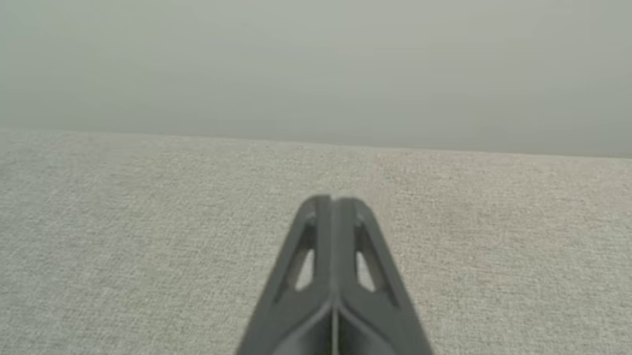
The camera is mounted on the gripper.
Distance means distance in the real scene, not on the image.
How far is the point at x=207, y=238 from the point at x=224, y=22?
around 339 mm

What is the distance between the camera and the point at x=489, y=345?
around 265 mm

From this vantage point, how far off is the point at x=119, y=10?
around 631 mm

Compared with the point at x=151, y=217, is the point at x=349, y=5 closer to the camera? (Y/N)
N

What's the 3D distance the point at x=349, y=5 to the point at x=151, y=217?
around 314 mm

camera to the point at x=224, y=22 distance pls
around 610 mm

